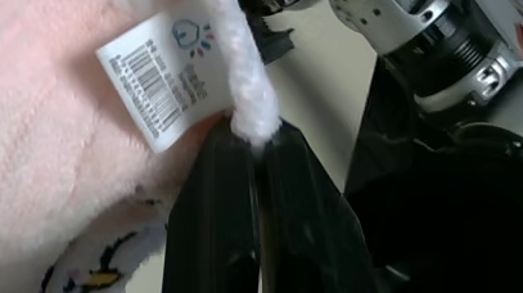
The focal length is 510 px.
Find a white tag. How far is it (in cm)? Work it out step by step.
Pixel: (167, 72)
Endpoints: (144, 22), (202, 119)
Size in the image = sqrt((202 - 144)^2 + (119 - 22)^2) = 113 px
True size: about 2.7 cm
Depth = focal length * true size / size in the image = 510 * 2.7 / 113 = 12.2 cm
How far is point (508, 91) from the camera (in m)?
0.328
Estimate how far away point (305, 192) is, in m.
0.089
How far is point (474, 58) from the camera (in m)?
0.323
